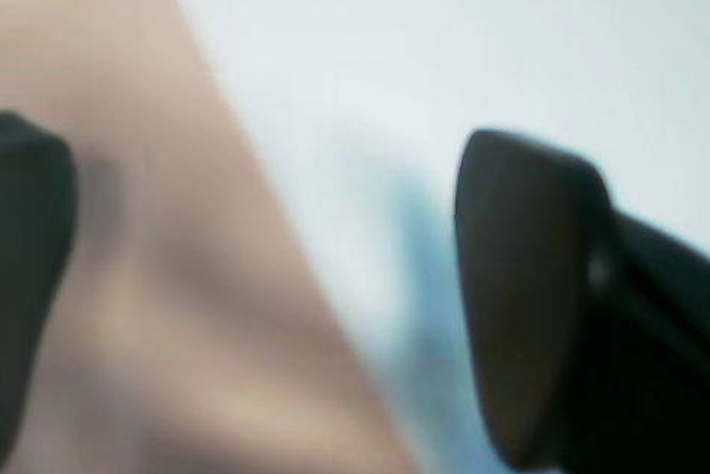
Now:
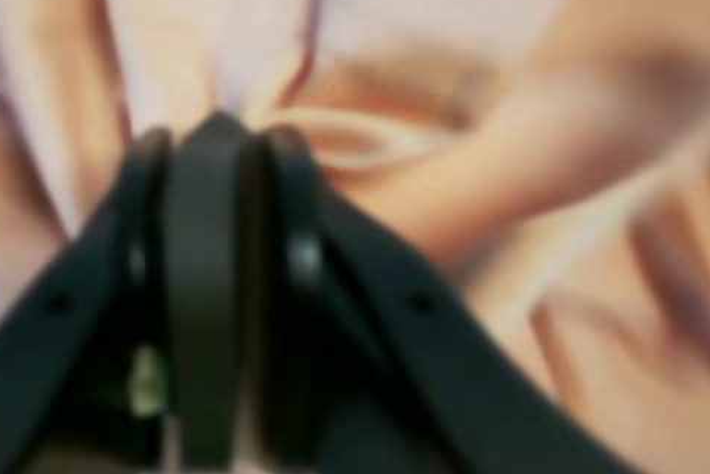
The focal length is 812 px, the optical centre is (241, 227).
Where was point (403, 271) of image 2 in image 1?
on the gripper
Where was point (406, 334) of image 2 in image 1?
on the gripper
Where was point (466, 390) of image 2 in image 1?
on the gripper
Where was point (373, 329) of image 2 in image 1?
on the gripper
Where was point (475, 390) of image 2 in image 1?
on the gripper
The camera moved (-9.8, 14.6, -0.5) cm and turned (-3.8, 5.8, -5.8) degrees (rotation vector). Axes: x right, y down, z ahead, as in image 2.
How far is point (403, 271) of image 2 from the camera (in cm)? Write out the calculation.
Same point in image 1: it moves with the camera, so can't triangulate
Depth by eye ≈ 9.0 cm
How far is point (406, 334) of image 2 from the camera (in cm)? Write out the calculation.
Same point in image 1: it moves with the camera, so can't triangulate
Depth by eye ≈ 7.9 cm
